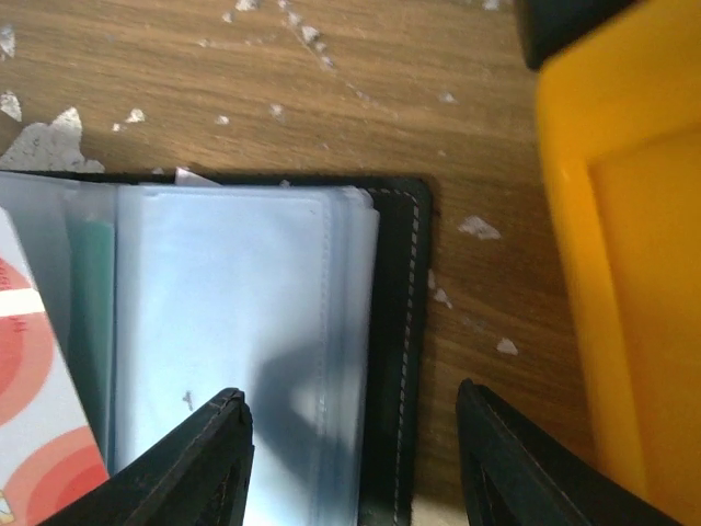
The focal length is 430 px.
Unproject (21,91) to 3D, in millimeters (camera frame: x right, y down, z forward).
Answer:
(-101, -53, 129)

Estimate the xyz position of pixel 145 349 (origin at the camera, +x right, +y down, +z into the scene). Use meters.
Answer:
(-0.053, 0.022, 0.109)

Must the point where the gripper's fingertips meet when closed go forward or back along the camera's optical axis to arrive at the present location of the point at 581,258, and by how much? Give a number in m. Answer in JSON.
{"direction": "back", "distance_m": 0.038}

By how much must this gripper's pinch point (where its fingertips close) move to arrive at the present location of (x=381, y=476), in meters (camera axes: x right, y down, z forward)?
(0.007, 0.017, 0.006)

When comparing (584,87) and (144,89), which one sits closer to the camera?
(584,87)

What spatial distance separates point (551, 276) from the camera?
0.091 metres

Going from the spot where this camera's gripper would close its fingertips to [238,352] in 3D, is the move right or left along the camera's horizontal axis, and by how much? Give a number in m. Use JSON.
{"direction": "left", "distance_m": 0.027}

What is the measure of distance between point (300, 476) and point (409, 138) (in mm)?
81

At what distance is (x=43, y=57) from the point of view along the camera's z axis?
12.6 cm

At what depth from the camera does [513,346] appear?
9.3cm

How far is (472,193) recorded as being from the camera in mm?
94

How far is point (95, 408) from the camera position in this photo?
0.115 metres

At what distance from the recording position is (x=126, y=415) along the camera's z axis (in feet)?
0.372

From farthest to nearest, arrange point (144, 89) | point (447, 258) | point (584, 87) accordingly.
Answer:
point (144, 89) → point (447, 258) → point (584, 87)

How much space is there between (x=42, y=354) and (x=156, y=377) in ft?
0.084

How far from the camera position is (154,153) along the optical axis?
0.117 metres

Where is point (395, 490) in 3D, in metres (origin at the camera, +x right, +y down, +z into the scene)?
(0.010, 0.053, 0.101)

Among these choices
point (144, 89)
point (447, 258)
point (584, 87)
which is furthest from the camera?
point (144, 89)

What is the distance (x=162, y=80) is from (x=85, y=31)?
0.031 meters

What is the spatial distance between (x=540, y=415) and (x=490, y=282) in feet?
0.102

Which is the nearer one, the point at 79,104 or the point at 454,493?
the point at 454,493

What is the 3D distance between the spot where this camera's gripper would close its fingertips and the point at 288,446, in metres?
0.018

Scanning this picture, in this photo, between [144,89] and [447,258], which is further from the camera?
[144,89]

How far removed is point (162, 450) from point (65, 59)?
0.120m

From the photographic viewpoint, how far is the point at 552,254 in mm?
90

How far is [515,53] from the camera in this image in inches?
3.55
